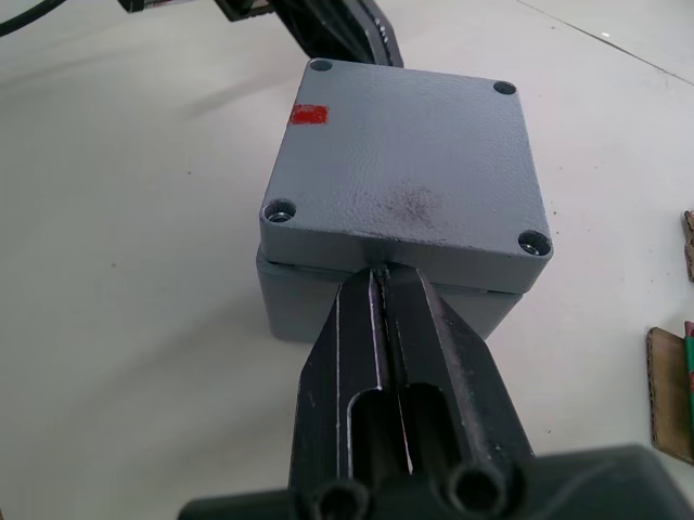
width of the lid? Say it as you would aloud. Seven centimetres.
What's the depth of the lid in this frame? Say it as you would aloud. Eleven centimetres.
